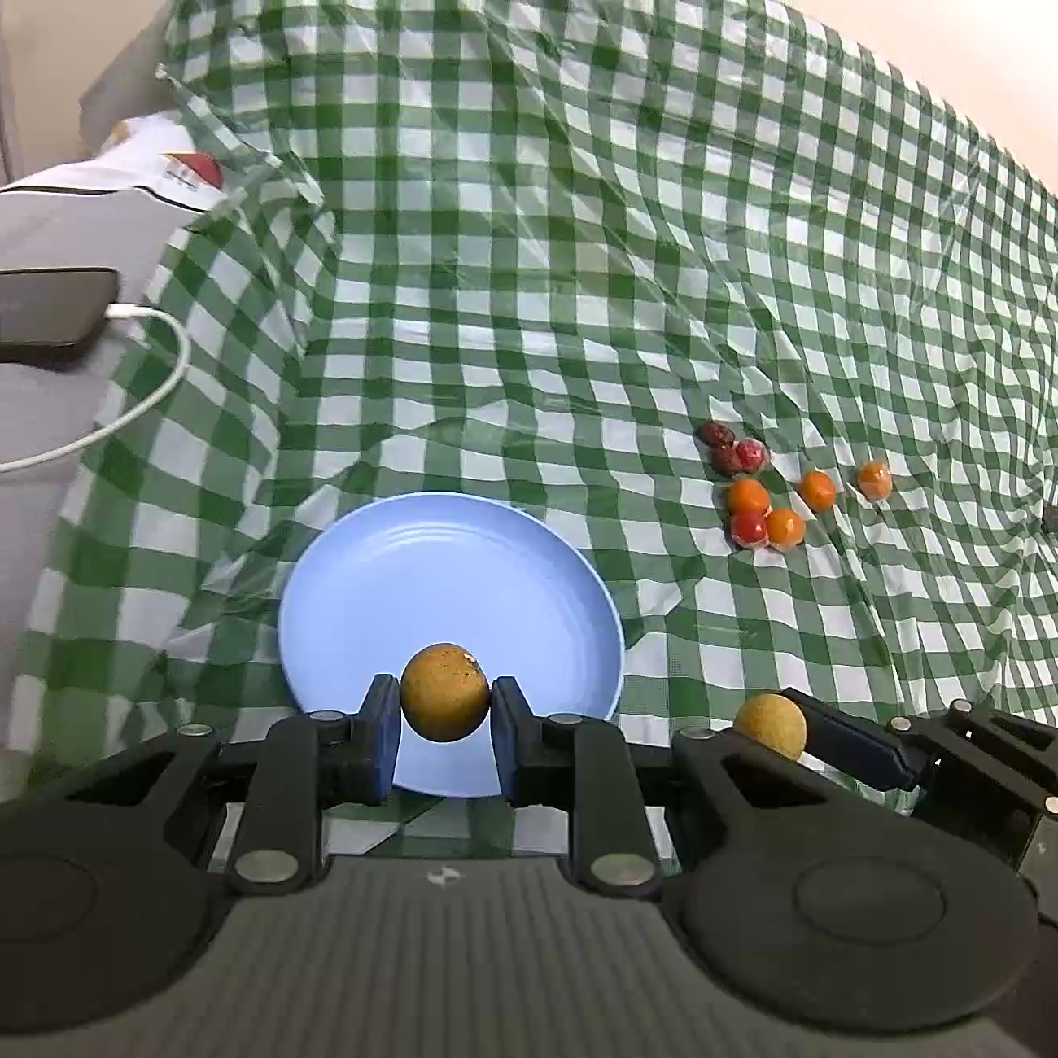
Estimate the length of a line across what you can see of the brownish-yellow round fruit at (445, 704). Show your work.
True span ≈ 2.4 cm
Edge pixels: (445, 643), (445, 742)
Span in pixels = 742 - 643 = 99 px
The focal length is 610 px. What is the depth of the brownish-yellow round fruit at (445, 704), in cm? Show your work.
Distance from the camera = focal length × true span / span in pixels = 610 × 2.4 / 99 = 14.8 cm
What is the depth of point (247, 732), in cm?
30.1
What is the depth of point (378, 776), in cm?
9.6
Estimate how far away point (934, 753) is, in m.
0.13
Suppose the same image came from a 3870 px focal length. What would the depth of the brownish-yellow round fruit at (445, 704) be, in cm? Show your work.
Distance from the camera = focal length × true span / span in pixels = 3870 × 2.4 / 99 = 93.8 cm
